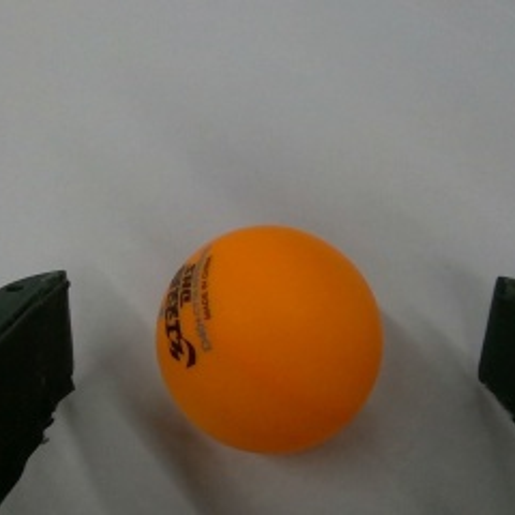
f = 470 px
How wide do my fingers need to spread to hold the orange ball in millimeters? 37 millimeters.
